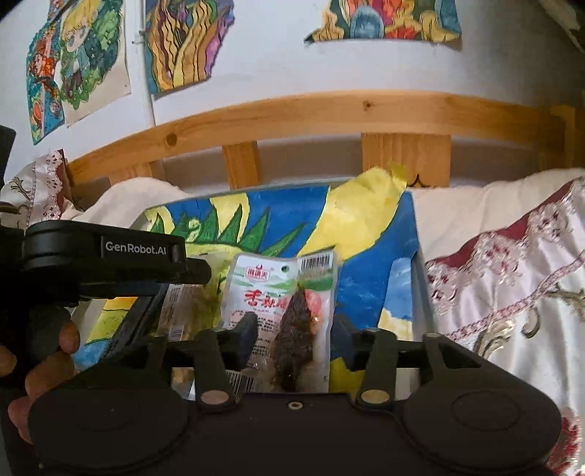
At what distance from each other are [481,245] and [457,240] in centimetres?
2.7

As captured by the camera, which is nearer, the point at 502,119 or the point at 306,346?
the point at 306,346

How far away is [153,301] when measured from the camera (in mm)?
232

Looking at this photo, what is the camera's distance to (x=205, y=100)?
0.375 meters

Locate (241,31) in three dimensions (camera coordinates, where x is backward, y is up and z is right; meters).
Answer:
(-0.308, 0.335, -0.083)

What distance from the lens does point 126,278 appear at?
10.7 centimetres

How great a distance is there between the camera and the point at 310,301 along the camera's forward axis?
19.7 centimetres

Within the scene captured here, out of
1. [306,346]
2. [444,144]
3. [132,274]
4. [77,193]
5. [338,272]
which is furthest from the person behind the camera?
[77,193]

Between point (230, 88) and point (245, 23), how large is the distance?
0.113m

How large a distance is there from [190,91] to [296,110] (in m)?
0.209

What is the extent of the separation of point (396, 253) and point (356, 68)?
0.907ft

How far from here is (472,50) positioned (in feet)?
0.820

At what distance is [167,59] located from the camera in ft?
1.119

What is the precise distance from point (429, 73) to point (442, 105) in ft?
0.283

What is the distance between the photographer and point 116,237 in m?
0.098

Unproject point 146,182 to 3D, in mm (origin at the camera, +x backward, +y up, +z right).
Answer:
(-362, 106, -227)

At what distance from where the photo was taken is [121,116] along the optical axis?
407mm

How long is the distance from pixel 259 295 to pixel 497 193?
0.855 feet

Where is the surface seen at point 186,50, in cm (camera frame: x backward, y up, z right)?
(-33.1, 33.1, -18.0)

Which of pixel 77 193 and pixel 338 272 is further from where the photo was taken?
pixel 77 193

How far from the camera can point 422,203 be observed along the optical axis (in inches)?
10.56

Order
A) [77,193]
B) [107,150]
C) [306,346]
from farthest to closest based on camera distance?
[77,193]
[107,150]
[306,346]

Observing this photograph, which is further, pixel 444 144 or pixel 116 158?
pixel 116 158
